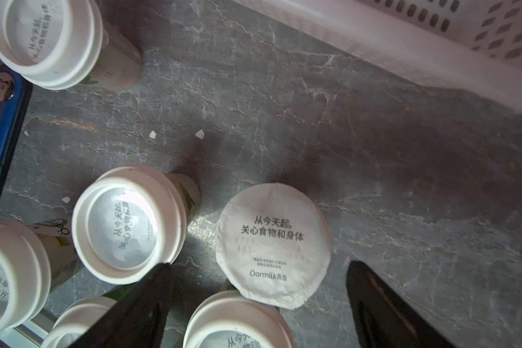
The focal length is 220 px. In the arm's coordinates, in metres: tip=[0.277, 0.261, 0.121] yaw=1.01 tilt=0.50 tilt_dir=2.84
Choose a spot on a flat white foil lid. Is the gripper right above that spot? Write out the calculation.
Flat white foil lid: pixel (273, 243)
Going straight down, the gripper lands at: (267, 237)
Offset right in the picture ~ 0.004 m
Offset up in the picture ~ -0.004 m
Picture right, in the arm's axes = (cos(yaw), sin(yaw)) = (cos(1.01), sin(1.01)) = (0.532, 0.847)
Picture up, in the arm's axes = (-sin(yaw), cos(yaw)) = (-0.847, 0.532)
Move = offset right * picture right + offset up * picture up = 0.004 * (0.532, 0.847) + (-0.004) * (-0.847, 0.532) = (0.006, 0.001) m
Goal = tip + move = (0.277, 0.261) + (0.006, 0.001) = (0.283, 0.262) m
Length of the move = sqrt(0.006**2 + 0.001**2) = 0.006 m
Lined up (within 0.02 m)? 0.006 < 0.02, so yes
